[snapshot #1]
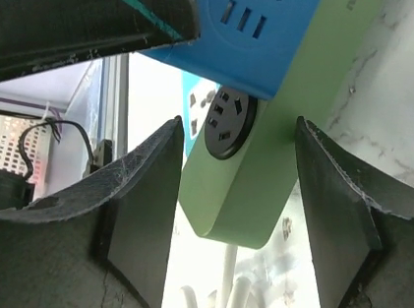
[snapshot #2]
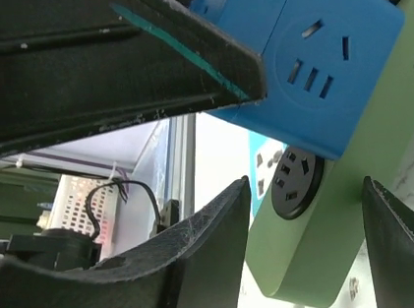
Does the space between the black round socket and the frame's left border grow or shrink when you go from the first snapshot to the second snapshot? grow
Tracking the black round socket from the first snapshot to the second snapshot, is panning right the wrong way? no
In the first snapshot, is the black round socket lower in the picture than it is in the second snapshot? no
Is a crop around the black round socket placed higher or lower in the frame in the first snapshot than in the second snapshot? higher
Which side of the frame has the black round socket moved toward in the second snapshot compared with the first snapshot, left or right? right
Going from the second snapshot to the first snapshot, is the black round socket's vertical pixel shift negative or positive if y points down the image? negative
